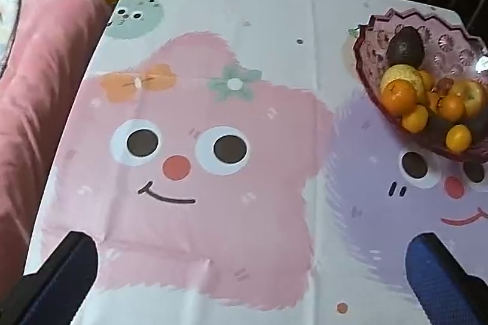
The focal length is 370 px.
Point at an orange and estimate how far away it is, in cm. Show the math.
Position in the image: (397, 97)
Edge pixels: (386, 84), (412, 110)
Apparent size = sqrt((412 - 386)^2 + (110 - 84)^2) = 37 px
True size: about 4.2 cm
Distance from the camera = focal length * true size / apparent size = 370 * 4.2 / 37 = 42.0 cm
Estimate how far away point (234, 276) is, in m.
0.372
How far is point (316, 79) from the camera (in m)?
0.521
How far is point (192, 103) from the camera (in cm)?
48.8
